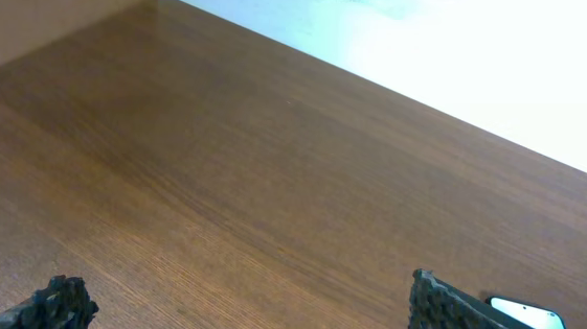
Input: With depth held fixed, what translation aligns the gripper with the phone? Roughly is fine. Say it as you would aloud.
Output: right twenty-nine centimetres, down twenty-one centimetres
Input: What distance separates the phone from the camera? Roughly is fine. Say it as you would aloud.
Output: thirty-five centimetres
